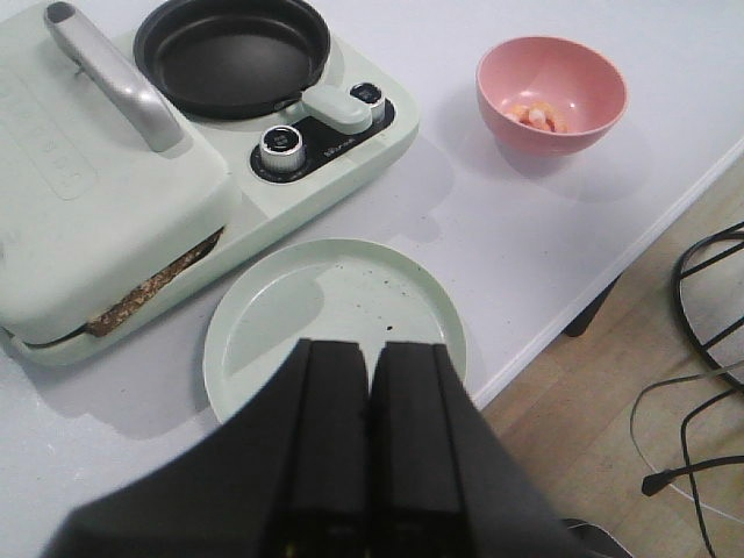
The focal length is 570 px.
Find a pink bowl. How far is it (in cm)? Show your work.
Pixel: (526, 70)
Edges: (478, 95), (627, 95)
Size in pixels = 627 − 478 = 149 px
Actual size ≈ 13.6 cm
Distance from the camera = focal length × actual size ÷ size in pixels = 570 × 13.6 ÷ 149 = 52.0 cm
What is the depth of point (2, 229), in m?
0.35
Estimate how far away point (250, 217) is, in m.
0.42
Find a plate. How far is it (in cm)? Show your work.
Pixel: (334, 290)
Edges: (205, 342), (449, 298)
Size in pixels = √((449 − 205)² + (342 − 298)²) = 248 px
Actual size ≈ 18.1 cm
Distance from the camera = focal length × actual size ÷ size in pixels = 570 × 18.1 ÷ 248 = 41.6 cm
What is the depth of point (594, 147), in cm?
55.6
